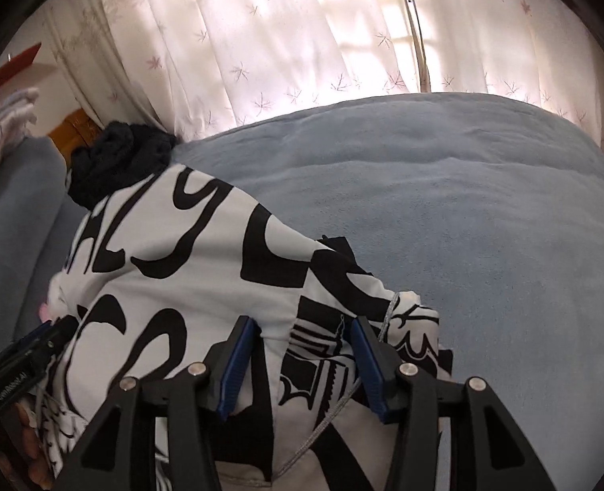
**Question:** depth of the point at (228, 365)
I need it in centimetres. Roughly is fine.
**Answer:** Approximately 7 centimetres

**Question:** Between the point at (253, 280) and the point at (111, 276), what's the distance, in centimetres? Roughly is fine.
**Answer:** Approximately 11 centimetres

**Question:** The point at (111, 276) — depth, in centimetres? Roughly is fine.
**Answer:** Approximately 13 centimetres

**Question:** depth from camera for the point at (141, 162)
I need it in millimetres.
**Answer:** Approximately 717 millimetres

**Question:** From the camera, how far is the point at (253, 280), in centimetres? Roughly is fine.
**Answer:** Approximately 12 centimetres

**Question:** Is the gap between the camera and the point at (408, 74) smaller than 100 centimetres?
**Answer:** Yep

